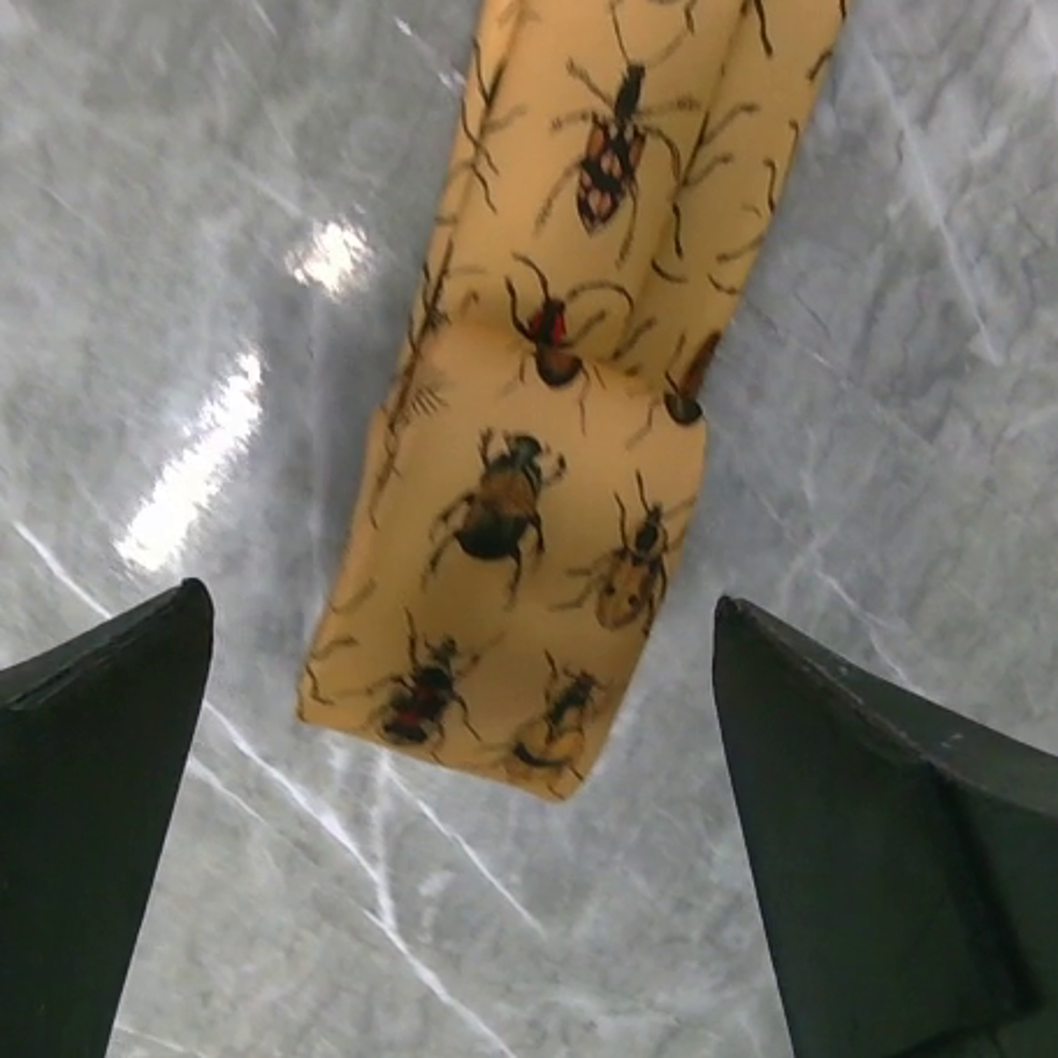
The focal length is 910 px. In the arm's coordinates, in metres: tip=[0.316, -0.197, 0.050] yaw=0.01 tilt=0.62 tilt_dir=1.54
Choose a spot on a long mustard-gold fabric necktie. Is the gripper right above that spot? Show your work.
Long mustard-gold fabric necktie: at (646, 77)
Spot straight below the gripper: (459, 614)
Offset right in the image ≈ 0.031 m
Offset up in the image ≈ 0.086 m
Image right, in the arm's axes = (cos(yaw), sin(yaw)) = (cos(0.01), sin(0.01)) = (1.000, 0.010)
Image up, in the arm's axes = (-sin(yaw), cos(yaw)) = (-0.010, 1.000)
Move = offset right · image right + offset up · image up = 0.031 · (1.000, 0.010) + 0.086 · (-0.010, 1.000) = (0.030, 0.086) m
New position = tip + move = (0.316, -0.197) + (0.030, 0.086) = (0.346, -0.111) m
Distance to move = √(0.030² + 0.086²) = 0.091 m
Lined up (within 0.02 m)? 0.091 ≥ 0.02, so no
